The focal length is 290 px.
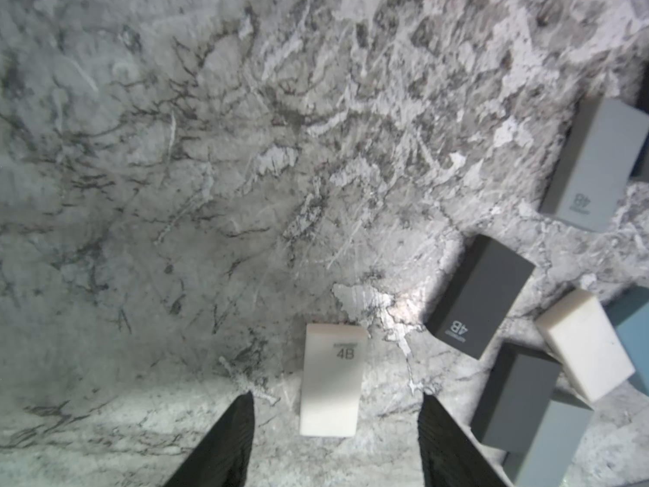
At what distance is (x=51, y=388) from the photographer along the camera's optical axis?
0.394ft

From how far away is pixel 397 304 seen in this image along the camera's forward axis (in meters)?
0.124

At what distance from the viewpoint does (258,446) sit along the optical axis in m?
0.131

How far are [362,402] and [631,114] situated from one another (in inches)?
5.98

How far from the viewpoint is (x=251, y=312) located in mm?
120

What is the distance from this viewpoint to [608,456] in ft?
0.480

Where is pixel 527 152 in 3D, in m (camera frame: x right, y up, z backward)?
(0.082, 0.035, -0.116)

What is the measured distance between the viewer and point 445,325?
0.382ft

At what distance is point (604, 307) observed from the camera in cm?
13.1

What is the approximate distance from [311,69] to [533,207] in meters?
0.104

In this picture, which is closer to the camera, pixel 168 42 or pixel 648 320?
pixel 168 42

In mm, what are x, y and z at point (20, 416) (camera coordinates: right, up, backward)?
(-125, -66, -121)

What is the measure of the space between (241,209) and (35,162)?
72 millimetres

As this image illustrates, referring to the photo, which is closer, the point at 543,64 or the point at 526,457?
the point at 543,64

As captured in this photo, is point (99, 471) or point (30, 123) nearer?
point (30, 123)

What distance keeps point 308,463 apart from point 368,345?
61 millimetres

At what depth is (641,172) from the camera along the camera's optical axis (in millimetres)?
112
